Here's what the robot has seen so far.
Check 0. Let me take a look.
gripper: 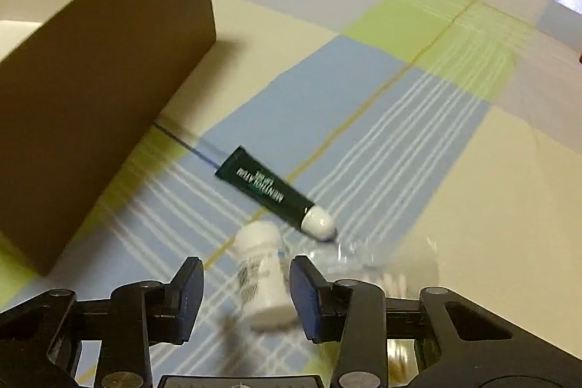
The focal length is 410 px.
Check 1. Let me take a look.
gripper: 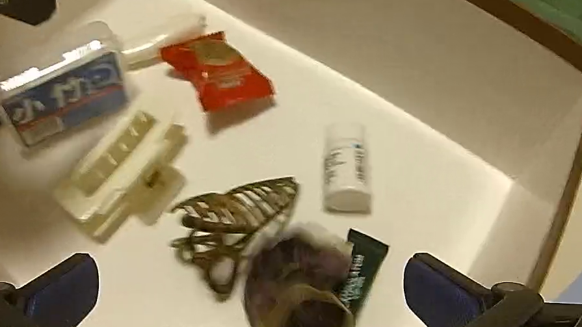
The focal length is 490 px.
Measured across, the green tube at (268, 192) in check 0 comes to 0.7 inches.
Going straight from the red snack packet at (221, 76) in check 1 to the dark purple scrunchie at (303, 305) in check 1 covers 5.8 inches.
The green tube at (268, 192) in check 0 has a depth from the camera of 9.1 inches.
